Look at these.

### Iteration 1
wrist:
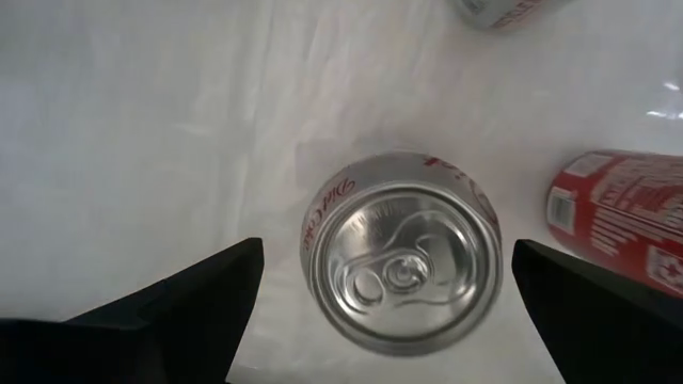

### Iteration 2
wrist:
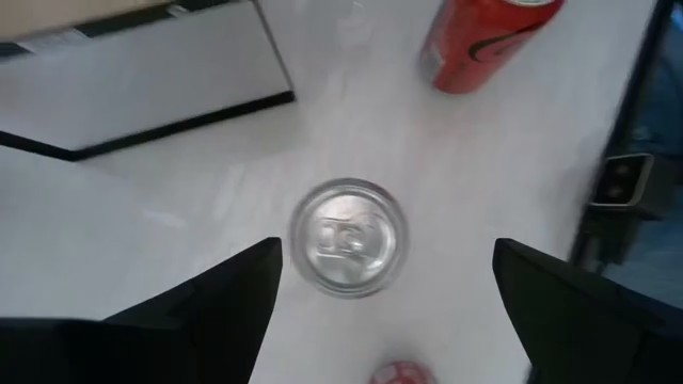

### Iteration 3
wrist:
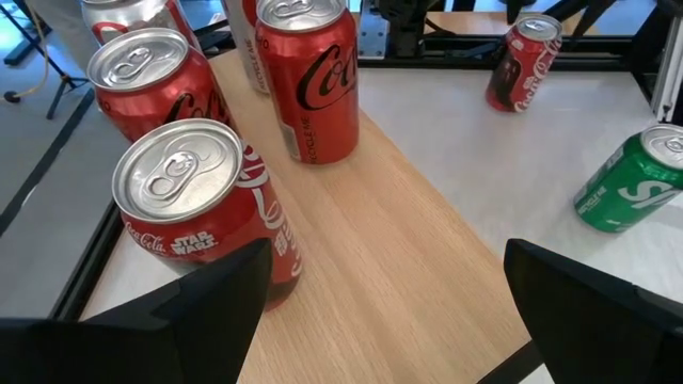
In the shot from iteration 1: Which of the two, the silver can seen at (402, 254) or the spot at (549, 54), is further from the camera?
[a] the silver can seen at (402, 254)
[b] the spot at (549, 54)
[b] the spot at (549, 54)
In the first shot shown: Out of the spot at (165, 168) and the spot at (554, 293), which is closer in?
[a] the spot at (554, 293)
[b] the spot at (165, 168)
[a] the spot at (554, 293)
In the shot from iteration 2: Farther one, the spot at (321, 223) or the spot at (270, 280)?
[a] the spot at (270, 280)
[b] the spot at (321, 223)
[b] the spot at (321, 223)
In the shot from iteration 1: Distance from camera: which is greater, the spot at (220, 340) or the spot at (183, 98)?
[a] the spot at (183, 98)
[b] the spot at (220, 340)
[a] the spot at (183, 98)
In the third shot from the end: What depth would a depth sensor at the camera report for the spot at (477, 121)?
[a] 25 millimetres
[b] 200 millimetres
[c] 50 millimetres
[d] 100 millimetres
[b] 200 millimetres
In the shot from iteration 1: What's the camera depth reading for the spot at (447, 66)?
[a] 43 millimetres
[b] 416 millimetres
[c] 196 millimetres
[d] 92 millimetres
[c] 196 millimetres
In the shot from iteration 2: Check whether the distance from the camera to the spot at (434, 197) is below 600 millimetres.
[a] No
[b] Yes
[b] Yes
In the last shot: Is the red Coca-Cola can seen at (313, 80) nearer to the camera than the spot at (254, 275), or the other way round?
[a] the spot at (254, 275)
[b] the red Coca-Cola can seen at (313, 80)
[a] the spot at (254, 275)
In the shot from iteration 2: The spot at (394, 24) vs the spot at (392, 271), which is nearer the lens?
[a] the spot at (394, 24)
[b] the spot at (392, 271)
[b] the spot at (392, 271)
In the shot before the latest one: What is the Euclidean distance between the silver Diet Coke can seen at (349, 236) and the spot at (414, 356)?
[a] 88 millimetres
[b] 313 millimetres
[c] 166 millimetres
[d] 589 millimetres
[c] 166 millimetres
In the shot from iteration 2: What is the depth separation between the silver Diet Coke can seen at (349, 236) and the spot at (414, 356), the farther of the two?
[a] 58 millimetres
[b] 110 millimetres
[b] 110 millimetres
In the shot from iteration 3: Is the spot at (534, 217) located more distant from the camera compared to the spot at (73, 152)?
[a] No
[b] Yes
[a] No
